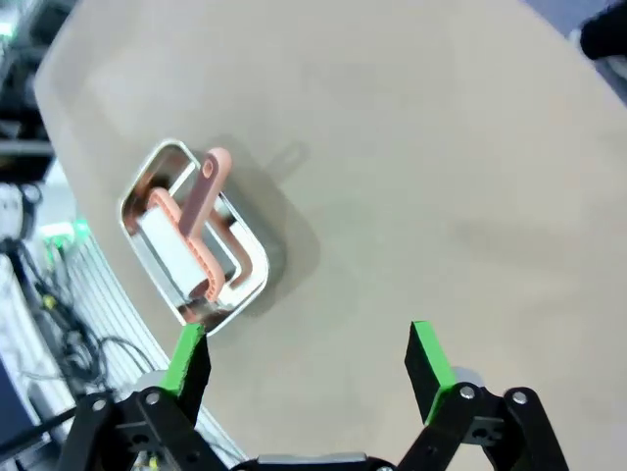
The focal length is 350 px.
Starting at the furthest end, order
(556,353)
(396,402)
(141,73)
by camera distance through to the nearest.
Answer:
(141,73), (396,402), (556,353)

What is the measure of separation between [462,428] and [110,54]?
61.2 centimetres

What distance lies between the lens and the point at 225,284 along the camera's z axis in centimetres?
38.1

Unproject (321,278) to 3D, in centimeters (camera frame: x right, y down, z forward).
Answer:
(0.7, 3.6, 34.6)

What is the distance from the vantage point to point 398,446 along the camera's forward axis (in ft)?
1.092

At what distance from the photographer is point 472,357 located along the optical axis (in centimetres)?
30.1

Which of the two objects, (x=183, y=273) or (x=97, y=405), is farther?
(x=183, y=273)

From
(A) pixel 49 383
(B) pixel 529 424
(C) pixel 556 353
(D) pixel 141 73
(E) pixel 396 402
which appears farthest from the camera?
(A) pixel 49 383

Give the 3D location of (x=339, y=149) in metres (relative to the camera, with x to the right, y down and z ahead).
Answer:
(0.024, -0.088, 0.330)

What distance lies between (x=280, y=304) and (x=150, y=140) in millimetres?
267

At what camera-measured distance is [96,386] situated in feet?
2.329

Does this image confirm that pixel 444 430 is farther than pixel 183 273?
No

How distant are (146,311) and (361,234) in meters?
0.307

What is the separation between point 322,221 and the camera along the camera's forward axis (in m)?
0.341

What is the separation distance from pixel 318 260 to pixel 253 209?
88mm

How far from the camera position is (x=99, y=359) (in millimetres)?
702

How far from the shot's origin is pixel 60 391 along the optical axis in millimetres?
745

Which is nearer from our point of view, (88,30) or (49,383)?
(88,30)

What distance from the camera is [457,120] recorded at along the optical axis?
290 mm

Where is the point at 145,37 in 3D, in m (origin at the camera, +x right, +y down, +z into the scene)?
(-0.242, -0.292, 0.408)

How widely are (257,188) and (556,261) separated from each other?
0.303 metres

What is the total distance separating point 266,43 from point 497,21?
0.244 metres

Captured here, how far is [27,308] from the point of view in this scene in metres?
0.774
